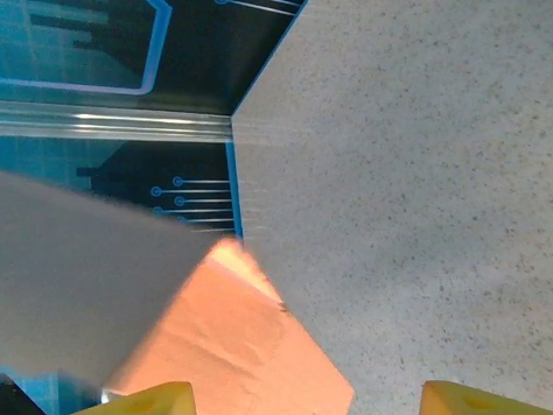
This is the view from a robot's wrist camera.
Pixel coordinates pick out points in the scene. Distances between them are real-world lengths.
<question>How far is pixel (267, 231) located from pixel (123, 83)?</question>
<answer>32.0 cm</answer>
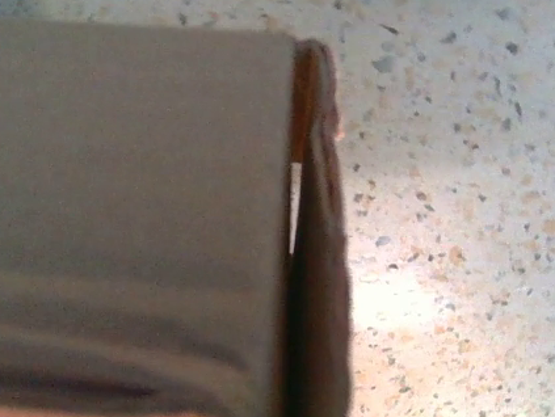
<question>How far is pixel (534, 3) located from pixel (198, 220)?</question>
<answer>8.3 cm</answer>
